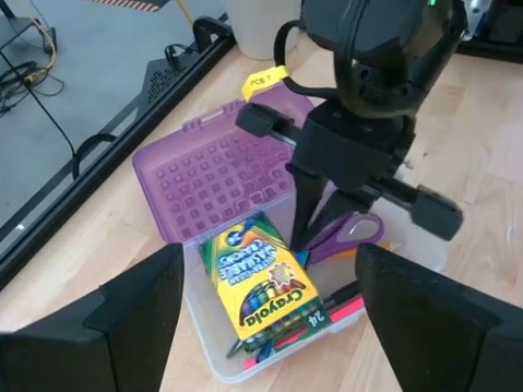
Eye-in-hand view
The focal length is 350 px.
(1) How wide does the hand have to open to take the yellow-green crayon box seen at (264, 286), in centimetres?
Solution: 7.1 centimetres
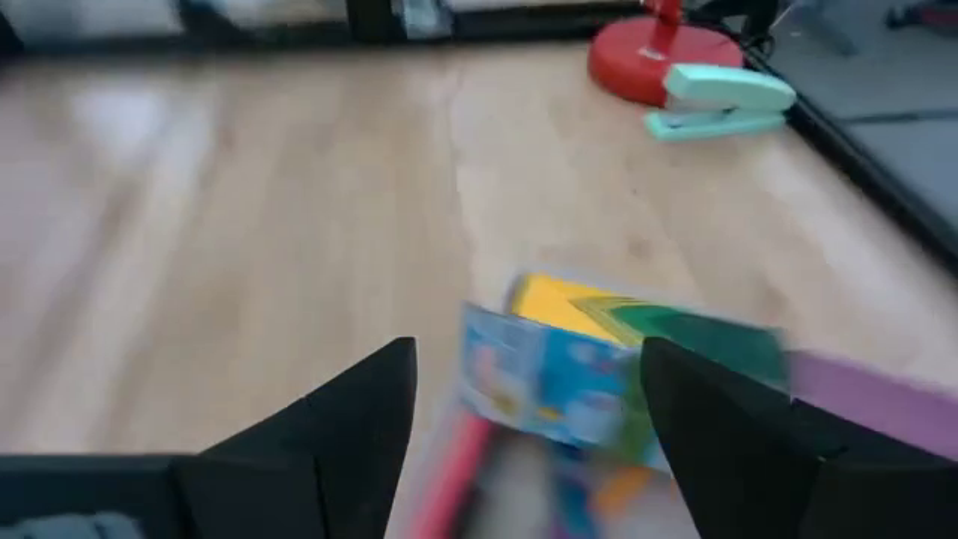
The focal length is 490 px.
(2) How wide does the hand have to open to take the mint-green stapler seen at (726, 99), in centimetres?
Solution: 5.5 centimetres
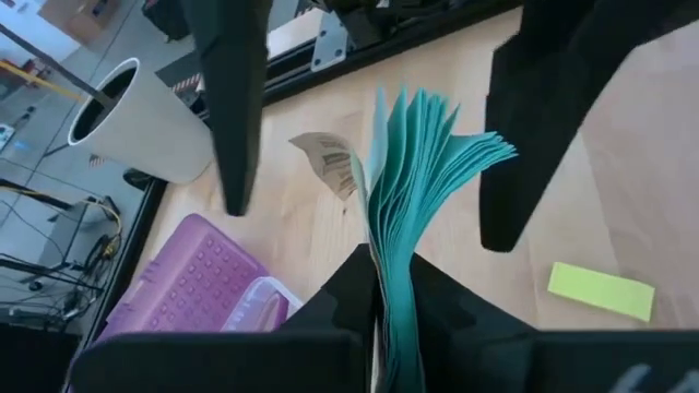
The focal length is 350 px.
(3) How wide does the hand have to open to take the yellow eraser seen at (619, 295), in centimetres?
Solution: 1.9 centimetres
